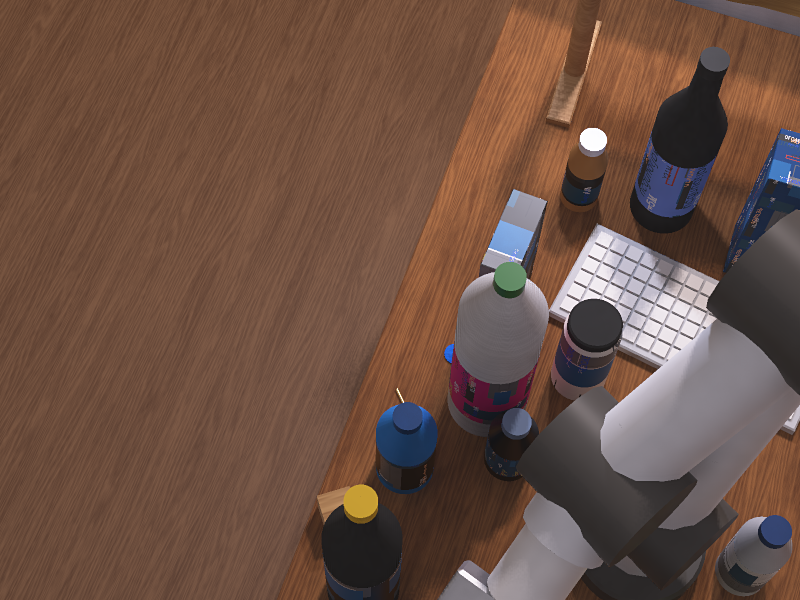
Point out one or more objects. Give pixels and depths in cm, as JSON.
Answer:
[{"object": "jar", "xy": [586, 348], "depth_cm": 149.1}]

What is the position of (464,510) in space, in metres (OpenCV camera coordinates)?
(0.069, 0.226, 1.562)

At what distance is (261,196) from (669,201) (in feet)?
3.67

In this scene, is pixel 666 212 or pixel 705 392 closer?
pixel 705 392

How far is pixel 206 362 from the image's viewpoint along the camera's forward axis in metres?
2.47

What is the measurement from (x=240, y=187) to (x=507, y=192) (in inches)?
38.64

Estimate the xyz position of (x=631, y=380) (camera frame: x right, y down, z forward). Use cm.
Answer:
(26.0, 9.0, 163.0)

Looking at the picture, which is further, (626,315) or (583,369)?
(626,315)

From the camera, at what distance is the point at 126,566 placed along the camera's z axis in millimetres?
2318

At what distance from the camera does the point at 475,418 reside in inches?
61.24

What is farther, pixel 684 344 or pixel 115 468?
pixel 115 468

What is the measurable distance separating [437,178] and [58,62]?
750mm

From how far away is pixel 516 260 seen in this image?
1494 millimetres

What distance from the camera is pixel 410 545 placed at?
1545 millimetres

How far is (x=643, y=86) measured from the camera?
5.902 ft

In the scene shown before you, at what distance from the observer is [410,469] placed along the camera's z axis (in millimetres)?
1495

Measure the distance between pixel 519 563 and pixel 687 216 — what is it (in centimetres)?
58.4

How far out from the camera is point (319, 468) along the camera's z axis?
2.39 meters
